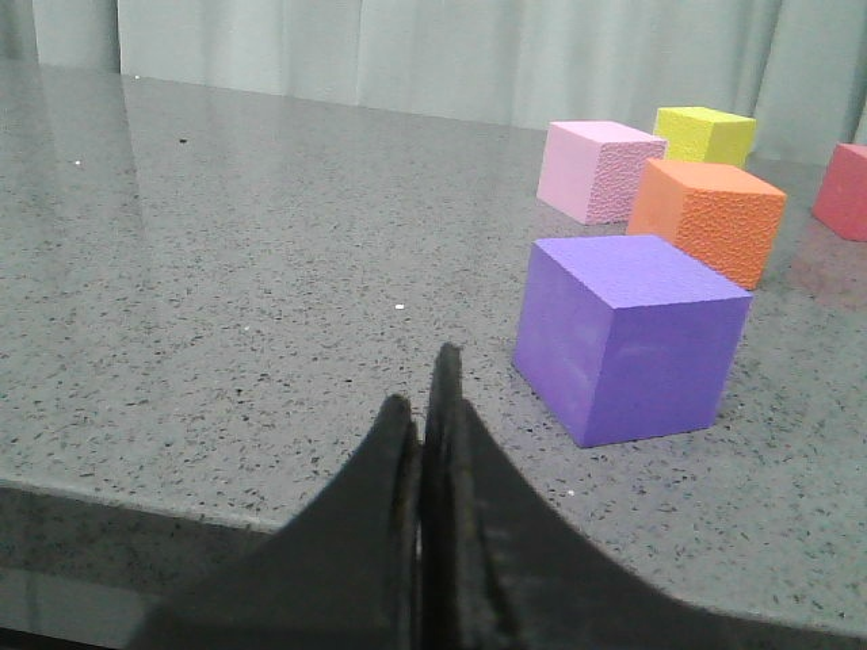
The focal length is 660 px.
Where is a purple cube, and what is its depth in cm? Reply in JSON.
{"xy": [630, 328], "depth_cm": 22.7}
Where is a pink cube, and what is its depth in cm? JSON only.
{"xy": [594, 159], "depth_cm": 45.9}
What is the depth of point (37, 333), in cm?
28.0
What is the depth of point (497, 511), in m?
0.080
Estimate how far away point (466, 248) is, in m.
0.415
